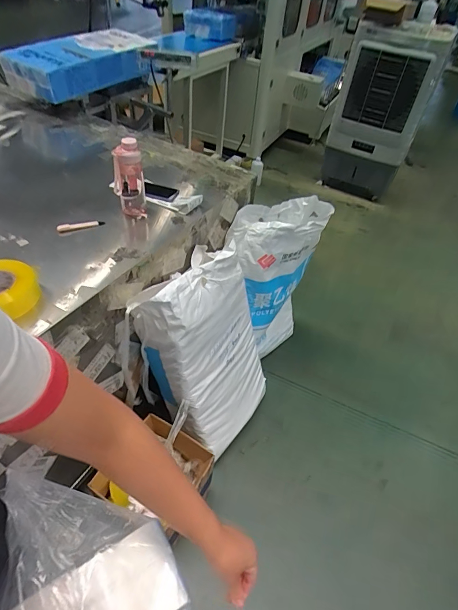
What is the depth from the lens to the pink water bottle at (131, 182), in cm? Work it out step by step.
Edge pixels: (126, 136), (134, 218)
Actual span across the line of sight ≈ 24.4 cm
Span in the image = √((134 − 126)² + (218 − 136)²) = 82 px
Focal length ≈ 370 px
Distance from the camera = focal length × actual span ÷ span in the image = 370 × 24.4 ÷ 82 = 110.1 cm
